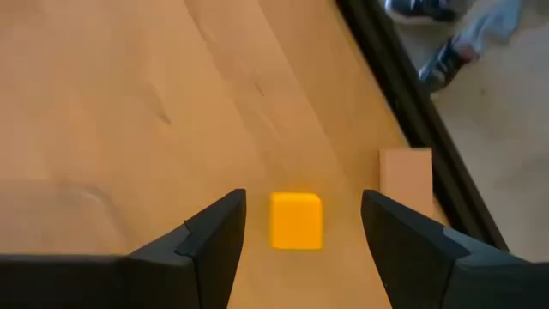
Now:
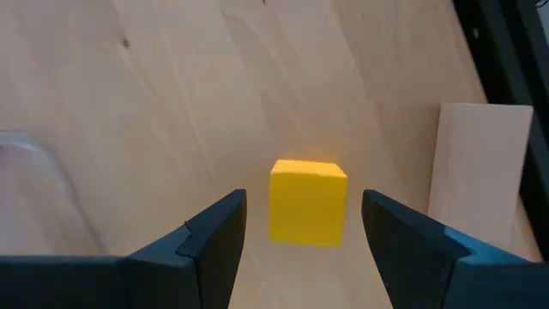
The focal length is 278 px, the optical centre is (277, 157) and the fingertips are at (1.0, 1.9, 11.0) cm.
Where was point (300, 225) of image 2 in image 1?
[290, 235]
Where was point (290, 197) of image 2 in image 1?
[282, 216]
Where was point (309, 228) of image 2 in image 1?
[296, 238]
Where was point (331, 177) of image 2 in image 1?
[309, 201]
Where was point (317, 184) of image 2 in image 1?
[301, 207]
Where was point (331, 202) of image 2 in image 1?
[312, 219]
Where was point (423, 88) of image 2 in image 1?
[366, 140]
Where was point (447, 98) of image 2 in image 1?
[383, 146]
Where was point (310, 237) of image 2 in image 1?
[298, 244]
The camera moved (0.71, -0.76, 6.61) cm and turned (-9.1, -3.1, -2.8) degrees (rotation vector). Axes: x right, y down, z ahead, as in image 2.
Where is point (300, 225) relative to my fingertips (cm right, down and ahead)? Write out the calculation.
Same point in image 1: (290, 235)
Lens distortion: small
Without the rotation = (290, 235) rotated by (9.1, 3.1, 2.8) degrees = (302, 190)
Disparity in y = 190 − 225 = -35 px
Pixels from centre = 190 − 157 = 33 px
Depth = (focal length × move down − pixels from centre × move ahead) ÷ disparity = (278 × (-0.76) − 33 × 6.61) ÷ (-35) = (-211.28 − 218.13) ÷ (-35) = -429.41 ÷ (-35) = 12.3 cm
Right of the camera = (x − centre x) × depth ÷ focal length = (300 − 277) × 12.3 ÷ 278 = 1.0 cm
Down from the camera = (y − centre y) × depth ÷ focal length = (225 − 157) × 12.3 ÷ 278 = 3.0 cm
From the fingertips = (right, down, depth) − fingertips = (1.0, 3.0, 12.3) − (1.0, 1.9, 11.0) = (0.0, 1.1, 1.3) cm
Would the fingertips close on that exact spot? maybe
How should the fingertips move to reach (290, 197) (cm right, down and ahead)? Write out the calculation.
Same point in image 1: (282, 216)
Lens distortion: small
Without the rotation = (282, 216) rotated by (9.1, 3.1, 2.8) degrees = (295, 172)
Disparity in y = 172 − 197 = -25 px
Pixels from centre = 172 − 157 = 15 px
Depth = (focal length × move down − pixels from centre × move ahead) ÷ disparity = (278 × (-0.76) − 15 × 6.61) ÷ (-25) = (-211.28 − 99.15) ÷ (-25) = -310.43 ÷ (-25) = 12.4 cm
Right of the camera = (x − centre x) × depth ÷ focal length = (290 − 277) × 12.4 ÷ 278 = 0.6 cm
Down from the camera = (y − centre y) × depth ÷ focal length = (197 − 157) × 12.4 ÷ 278 = 1.8 cm
From the fingertips = (right, down, depth) − fingertips = (0.6, 1.8, 12.4) − (1.0, 1.9, 11.0) = (-0.4, -0.1, 1.4) cm
Would the fingertips close on that exact spot? maybe
